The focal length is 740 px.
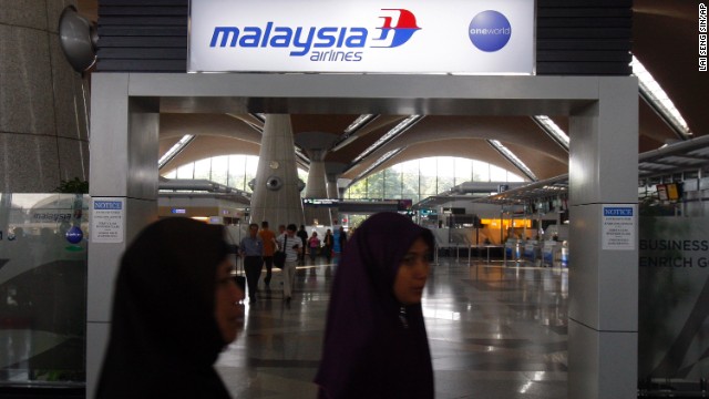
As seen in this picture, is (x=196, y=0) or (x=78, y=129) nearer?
(x=196, y=0)

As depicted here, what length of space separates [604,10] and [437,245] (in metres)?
30.1

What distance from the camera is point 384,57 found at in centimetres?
635

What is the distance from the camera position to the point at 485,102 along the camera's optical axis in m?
6.45

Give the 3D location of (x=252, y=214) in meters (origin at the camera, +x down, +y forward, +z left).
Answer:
(0.58, 28.95, 4.00)

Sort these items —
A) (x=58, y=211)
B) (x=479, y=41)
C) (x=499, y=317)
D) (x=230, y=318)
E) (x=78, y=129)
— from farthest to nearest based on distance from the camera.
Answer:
(x=499, y=317) → (x=78, y=129) → (x=58, y=211) → (x=479, y=41) → (x=230, y=318)

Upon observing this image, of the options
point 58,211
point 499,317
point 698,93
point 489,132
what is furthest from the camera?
point 489,132

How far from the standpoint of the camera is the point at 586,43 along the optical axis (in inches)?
246

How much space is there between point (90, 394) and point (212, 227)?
536cm

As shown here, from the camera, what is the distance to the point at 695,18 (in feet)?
75.0

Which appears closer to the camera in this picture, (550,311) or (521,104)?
(521,104)

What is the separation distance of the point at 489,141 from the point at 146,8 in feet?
228

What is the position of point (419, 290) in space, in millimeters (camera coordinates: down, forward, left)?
(352, 2855, -249)

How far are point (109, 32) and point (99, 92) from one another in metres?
0.52

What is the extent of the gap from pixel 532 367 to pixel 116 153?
536 centimetres

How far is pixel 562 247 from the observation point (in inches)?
1210

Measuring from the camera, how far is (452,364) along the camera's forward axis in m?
8.86

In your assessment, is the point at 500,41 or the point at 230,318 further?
the point at 500,41

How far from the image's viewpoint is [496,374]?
328 inches

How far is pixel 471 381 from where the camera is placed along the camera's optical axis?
789 centimetres

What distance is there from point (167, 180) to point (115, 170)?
4216 centimetres

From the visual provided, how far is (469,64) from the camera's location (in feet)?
20.7

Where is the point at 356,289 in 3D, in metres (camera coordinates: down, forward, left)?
(0.35, 2.87, -0.01)
